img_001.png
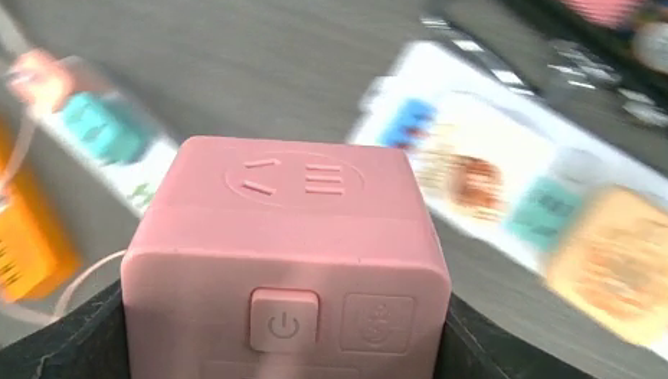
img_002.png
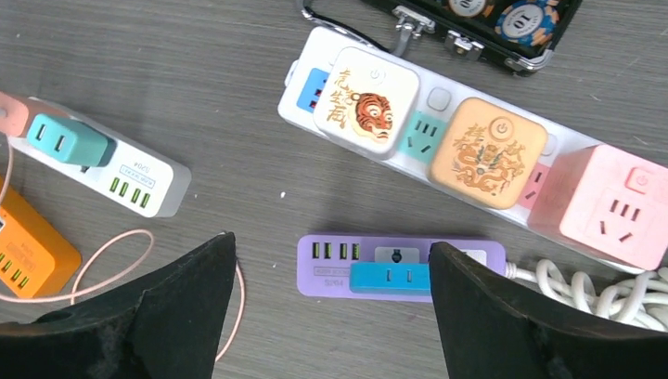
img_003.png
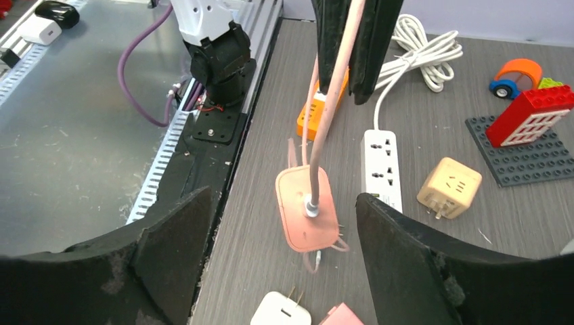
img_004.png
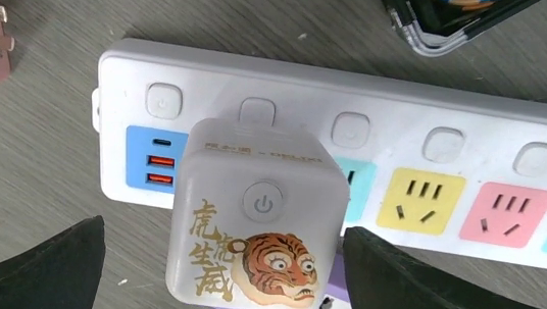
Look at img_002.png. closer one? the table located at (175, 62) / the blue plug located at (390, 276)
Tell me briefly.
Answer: The blue plug, it seems.
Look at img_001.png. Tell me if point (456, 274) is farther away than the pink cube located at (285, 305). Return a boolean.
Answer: True
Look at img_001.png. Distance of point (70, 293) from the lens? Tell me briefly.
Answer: Point (70, 293) sits about 45.4 cm away.
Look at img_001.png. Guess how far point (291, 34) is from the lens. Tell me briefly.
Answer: Depth: 42.5 cm.
